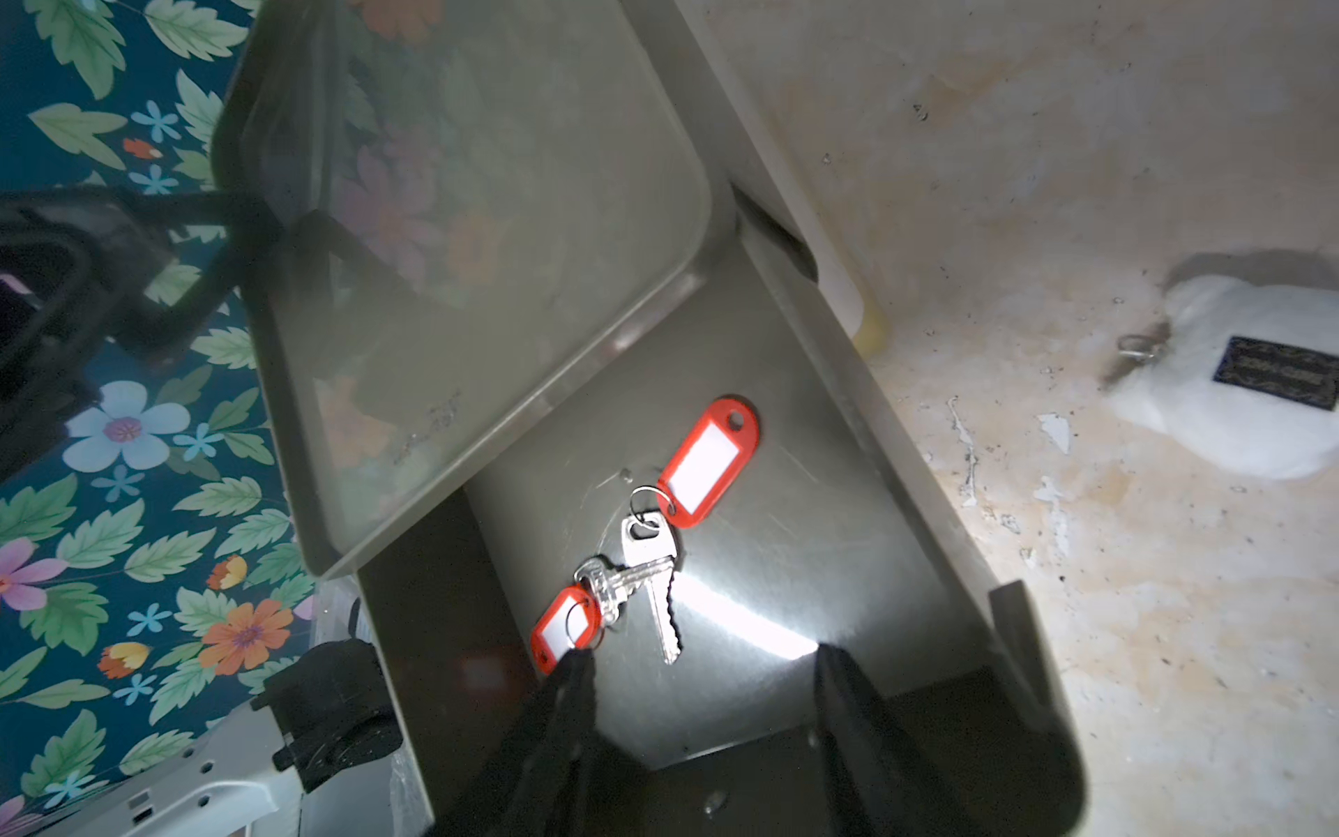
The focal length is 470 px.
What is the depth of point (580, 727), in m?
0.086
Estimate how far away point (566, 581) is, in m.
0.199
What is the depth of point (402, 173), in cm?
14.2
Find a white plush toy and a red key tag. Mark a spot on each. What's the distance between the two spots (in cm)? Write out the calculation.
White plush toy: at (1234, 420), depth ≈ 17.7 cm
Red key tag: at (718, 448), depth ≈ 15.8 cm
Difference in the image plane ≈ 19.7 cm
Depth difference = 17.7 − 15.8 = 1.9 cm
Straight-line distance = √(difference in the image plane² + depth difference²) = √(19.7² + 1.9²) = 19.8 cm
